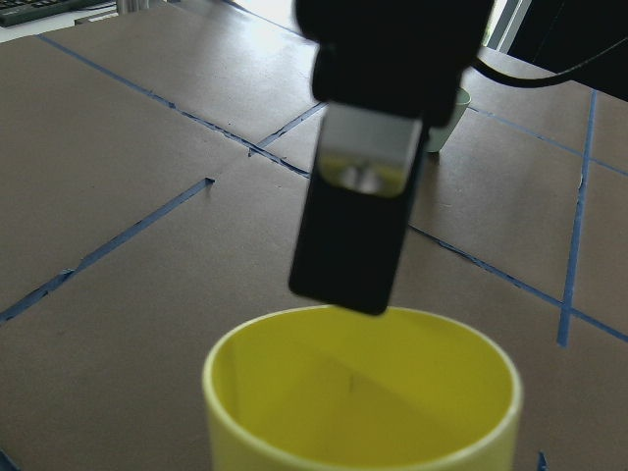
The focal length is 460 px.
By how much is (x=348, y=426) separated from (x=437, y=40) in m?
0.128

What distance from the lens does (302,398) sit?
0.516 ft

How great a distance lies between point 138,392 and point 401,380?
0.767ft

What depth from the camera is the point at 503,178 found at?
654 mm

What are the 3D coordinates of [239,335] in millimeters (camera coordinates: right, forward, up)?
(-24, 144, -31)

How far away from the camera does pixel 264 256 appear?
0.442 meters

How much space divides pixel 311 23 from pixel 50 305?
1.158 feet

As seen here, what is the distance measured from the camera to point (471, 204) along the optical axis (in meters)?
0.584

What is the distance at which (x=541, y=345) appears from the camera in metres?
0.433

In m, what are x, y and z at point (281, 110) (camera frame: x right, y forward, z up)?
(-0.048, 0.663, 0.186)

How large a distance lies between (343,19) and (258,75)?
2.272 ft

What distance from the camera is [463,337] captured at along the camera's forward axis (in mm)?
143

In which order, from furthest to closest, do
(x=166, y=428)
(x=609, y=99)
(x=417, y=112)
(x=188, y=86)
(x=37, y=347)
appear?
(x=609, y=99)
(x=188, y=86)
(x=37, y=347)
(x=166, y=428)
(x=417, y=112)

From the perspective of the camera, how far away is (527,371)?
0.407 m

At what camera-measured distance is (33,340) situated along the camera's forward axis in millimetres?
332

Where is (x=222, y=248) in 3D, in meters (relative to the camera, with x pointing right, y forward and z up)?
(-0.089, 0.438, -0.010)

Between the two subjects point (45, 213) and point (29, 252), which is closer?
point (29, 252)

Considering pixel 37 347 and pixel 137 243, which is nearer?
pixel 37 347

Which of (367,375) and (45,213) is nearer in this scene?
(367,375)

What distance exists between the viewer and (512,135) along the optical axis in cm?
76.5

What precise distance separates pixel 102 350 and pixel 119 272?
7.8 cm

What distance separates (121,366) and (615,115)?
105.3 cm

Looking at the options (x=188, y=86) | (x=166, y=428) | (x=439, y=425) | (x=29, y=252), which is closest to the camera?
(x=439, y=425)
